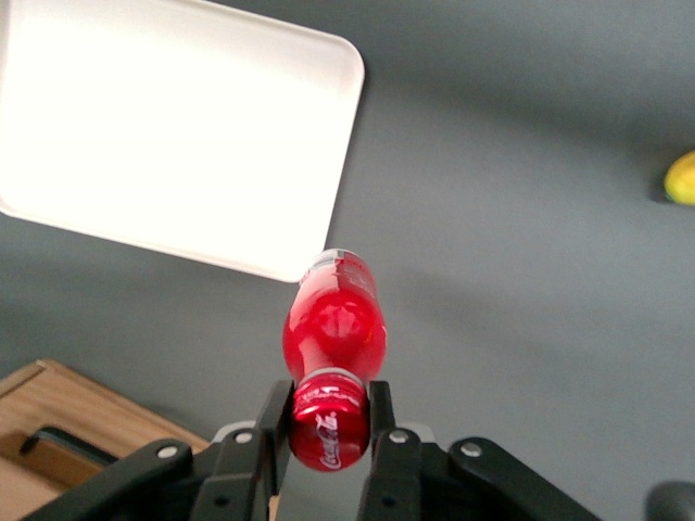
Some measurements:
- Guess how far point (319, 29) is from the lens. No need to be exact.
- About 43 centimeters
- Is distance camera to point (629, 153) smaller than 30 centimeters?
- No
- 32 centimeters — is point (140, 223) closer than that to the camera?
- No
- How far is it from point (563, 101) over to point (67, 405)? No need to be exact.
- About 65 centimeters
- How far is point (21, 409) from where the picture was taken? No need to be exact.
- About 43 centimeters
